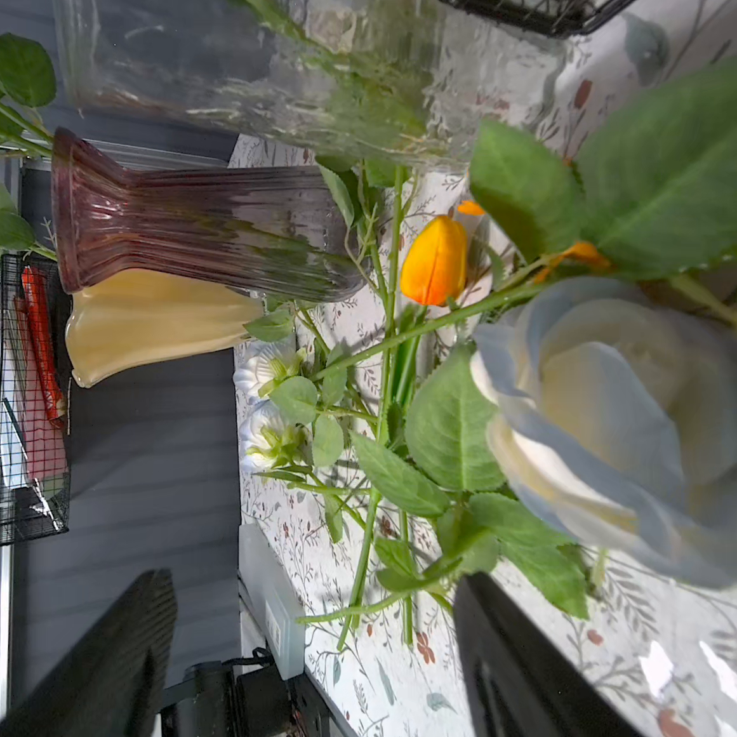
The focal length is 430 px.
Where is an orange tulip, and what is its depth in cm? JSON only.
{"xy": [435, 264], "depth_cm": 23.1}
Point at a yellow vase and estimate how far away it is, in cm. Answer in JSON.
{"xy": [147, 317], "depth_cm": 43.2}
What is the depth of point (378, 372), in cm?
33.6
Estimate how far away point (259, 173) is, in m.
0.31
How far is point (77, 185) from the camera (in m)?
0.25
